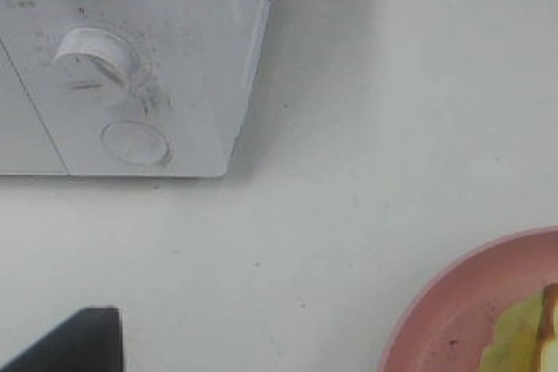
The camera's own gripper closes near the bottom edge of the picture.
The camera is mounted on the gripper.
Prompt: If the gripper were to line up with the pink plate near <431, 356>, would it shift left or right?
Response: right

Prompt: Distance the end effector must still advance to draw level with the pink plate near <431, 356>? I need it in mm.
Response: about 217mm

